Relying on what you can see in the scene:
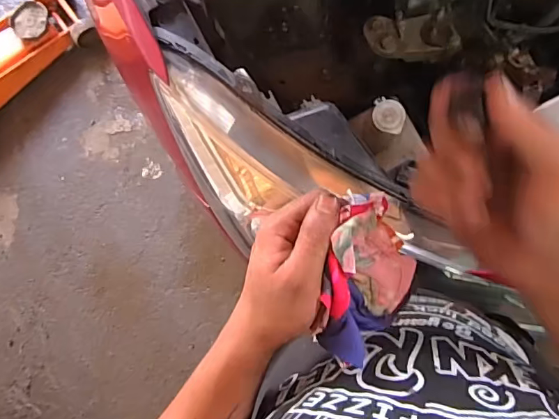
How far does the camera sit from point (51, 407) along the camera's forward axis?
1.414 m

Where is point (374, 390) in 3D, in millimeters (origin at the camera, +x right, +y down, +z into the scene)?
(62, 117, 298)

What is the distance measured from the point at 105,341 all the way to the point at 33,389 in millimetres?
274

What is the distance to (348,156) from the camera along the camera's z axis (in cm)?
56.1

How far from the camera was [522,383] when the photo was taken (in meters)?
0.316

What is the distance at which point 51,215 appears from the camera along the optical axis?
1.482 meters

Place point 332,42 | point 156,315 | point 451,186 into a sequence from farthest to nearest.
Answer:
point 156,315, point 332,42, point 451,186

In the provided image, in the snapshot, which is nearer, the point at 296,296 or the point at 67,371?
the point at 296,296

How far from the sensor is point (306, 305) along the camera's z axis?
0.296 metres

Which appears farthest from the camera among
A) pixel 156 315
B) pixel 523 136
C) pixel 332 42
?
pixel 156 315

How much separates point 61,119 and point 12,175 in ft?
0.806

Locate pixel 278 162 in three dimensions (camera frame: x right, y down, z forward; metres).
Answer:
(-0.001, -0.059, 0.579)

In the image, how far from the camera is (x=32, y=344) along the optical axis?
4.733 feet

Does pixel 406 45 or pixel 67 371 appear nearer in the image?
pixel 406 45

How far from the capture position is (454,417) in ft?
0.905

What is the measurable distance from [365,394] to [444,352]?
0.078 metres

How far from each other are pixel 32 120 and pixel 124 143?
0.343 metres

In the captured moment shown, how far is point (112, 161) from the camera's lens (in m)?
1.473

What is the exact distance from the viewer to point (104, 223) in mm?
1453

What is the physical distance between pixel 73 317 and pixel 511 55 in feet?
4.464

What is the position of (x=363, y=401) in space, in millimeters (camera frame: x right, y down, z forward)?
(52, 120, 287)

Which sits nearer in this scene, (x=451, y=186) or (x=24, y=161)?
(x=451, y=186)

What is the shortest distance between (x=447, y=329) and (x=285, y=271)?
0.524 feet
